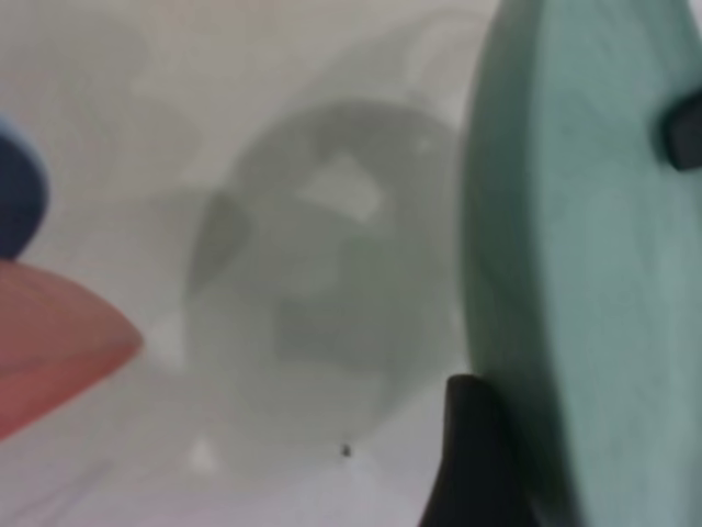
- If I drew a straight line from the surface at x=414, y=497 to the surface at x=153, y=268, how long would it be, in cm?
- about 14.9 cm
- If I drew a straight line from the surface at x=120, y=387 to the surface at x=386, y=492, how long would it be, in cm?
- about 12.1 cm
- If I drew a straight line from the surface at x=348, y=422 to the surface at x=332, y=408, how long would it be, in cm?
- about 0.9 cm
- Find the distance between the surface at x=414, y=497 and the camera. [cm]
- about 29.6 cm
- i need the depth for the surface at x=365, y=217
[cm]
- about 31.0 cm
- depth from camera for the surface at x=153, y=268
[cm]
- about 26.2 cm
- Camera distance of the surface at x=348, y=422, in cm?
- about 28.8 cm
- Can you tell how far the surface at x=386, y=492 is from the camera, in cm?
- about 29.1 cm
